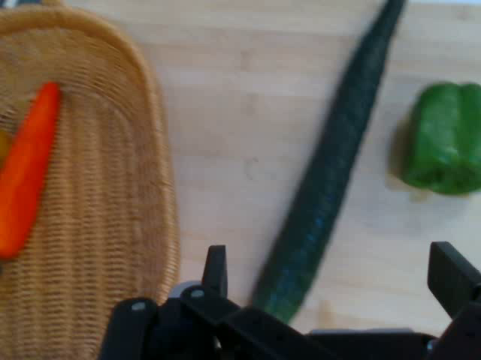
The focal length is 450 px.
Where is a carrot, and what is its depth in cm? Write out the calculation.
Position in the image: (25, 172)
Opposite edges: (1, 260), (45, 84)
Apparent size = sqrt((45 - 1)^2 + (260 - 84)^2) = 181 px
Actual size ≈ 16.7 cm
Distance from the camera = focal length * actual size / apparent size = 450 * 16.7 / 181 = 41.5 cm
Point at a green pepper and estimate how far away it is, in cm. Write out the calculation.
Position in the image: (443, 139)
Opposite edges: (439, 83), (439, 193)
Apparent size = 193 - 83 = 110 px
Actual size ≈ 8.5 cm
Distance from the camera = focal length * actual size / apparent size = 450 * 8.5 / 110 = 34.8 cm
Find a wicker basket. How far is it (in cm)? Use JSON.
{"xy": [113, 226], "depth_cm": 40.4}
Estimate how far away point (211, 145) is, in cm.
42.6
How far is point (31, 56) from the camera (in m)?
0.44
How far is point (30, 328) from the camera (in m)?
0.38
